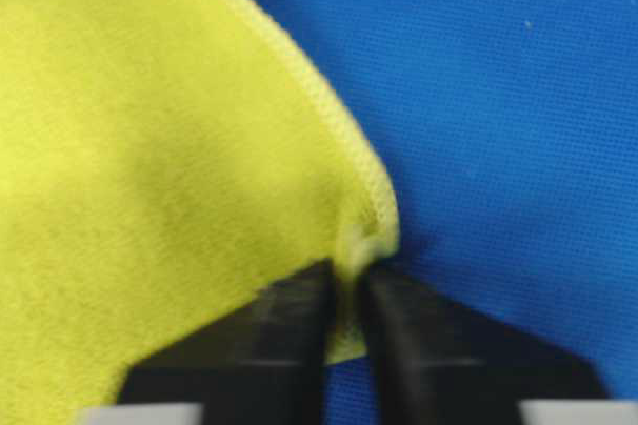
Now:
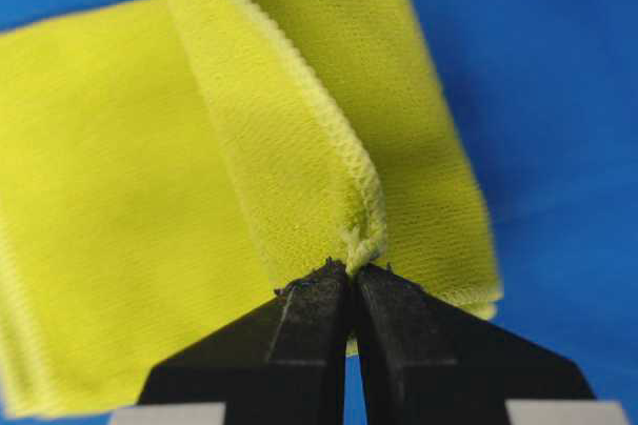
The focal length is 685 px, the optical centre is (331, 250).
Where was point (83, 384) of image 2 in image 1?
out of view
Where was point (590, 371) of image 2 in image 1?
out of view
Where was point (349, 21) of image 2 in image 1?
out of view
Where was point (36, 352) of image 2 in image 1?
out of view
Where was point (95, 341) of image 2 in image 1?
out of view
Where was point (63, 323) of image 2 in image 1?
out of view
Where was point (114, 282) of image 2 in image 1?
out of view
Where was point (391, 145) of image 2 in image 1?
out of view
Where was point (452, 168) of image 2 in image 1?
out of view
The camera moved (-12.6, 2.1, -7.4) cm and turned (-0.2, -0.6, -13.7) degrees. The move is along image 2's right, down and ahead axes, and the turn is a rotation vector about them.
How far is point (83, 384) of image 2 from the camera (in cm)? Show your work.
In image 1: out of view, so can't triangulate
Depth ≈ 22.7 cm
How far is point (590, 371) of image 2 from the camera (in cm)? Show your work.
In image 1: out of view, so can't triangulate
Depth ≈ 24.9 cm
